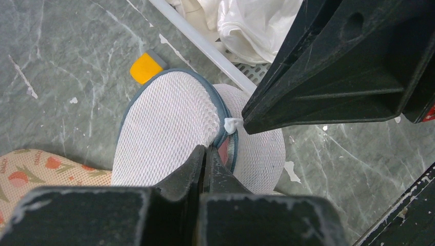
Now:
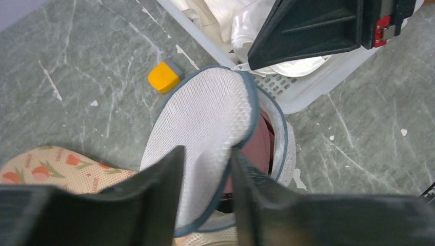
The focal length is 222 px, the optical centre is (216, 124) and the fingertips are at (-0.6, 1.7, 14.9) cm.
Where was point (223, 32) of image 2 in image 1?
[209, 19]
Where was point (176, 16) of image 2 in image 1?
[157, 3]
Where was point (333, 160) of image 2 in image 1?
[326, 150]
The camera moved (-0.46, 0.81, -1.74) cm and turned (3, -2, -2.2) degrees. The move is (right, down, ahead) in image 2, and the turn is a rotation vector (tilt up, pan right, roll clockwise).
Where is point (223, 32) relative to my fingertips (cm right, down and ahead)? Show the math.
In image 1: (209, 19)
Lens distortion: small
Without the rotation = (209, 19) rotated by (-3, 2, 2.2) degrees = (221, 33)
Disparity in x = 221 - 223 = -2 px, too small to triangulate
Estimated depth: about 34.2 cm
Right of the camera = (x - centre x) * depth / focal length = (223 - 216) * 34.2 / 222 = 1.1 cm
Down from the camera = (y - centre y) * depth / focal length = (32 - 124) * 34.2 / 222 = -14.2 cm
Offset = (right, down, depth) - fingertips = (1.1, -14.2, 34.2) - (-0.6, 1.7, 14.9) = (1.7, -15.9, 19.3) cm
Between the fingers? no
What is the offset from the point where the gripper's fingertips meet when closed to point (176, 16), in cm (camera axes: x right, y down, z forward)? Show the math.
In image 1: (157, 3)
Lens distortion: small
Without the rotation = (157, 3) rotated by (-3, 2, 2.2) degrees = (171, 17)
Disparity in x = 171 - 176 = -5 px, too small to triangulate
Estimated depth: about 29.5 cm
Right of the camera = (x - centre x) * depth / focal length = (176 - 216) * 29.5 / 222 = -5.3 cm
Down from the camera = (y - centre y) * depth / focal length = (16 - 124) * 29.5 / 222 = -14.4 cm
Offset = (right, down, depth) - fingertips = (-5.3, -14.4, 29.5) - (-0.6, 1.7, 14.9) = (-4.7, -16.1, 14.6) cm
Between the fingers? no
